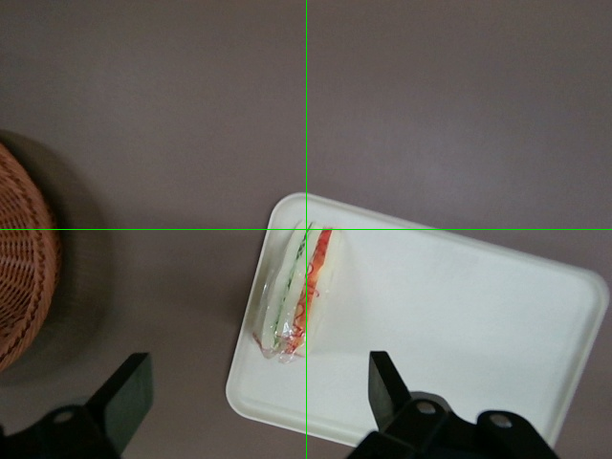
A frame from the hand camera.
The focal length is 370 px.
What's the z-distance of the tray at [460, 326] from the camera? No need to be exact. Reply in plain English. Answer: Its depth is about 411 millimetres.
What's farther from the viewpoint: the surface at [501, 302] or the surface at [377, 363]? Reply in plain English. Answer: Probably the surface at [501, 302].
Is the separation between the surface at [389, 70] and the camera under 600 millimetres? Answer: yes
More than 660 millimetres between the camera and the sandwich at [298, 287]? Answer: no
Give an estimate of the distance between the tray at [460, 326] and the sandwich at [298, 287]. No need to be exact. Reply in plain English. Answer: Just about 191 millimetres.
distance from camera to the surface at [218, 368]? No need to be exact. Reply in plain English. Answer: Roughly 430 millimetres.
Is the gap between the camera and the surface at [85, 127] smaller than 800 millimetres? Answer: yes
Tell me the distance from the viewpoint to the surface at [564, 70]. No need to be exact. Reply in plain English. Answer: Roughly 380 millimetres from the viewpoint.
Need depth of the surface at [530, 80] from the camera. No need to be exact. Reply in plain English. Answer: The surface at [530, 80] sits about 383 millimetres away.
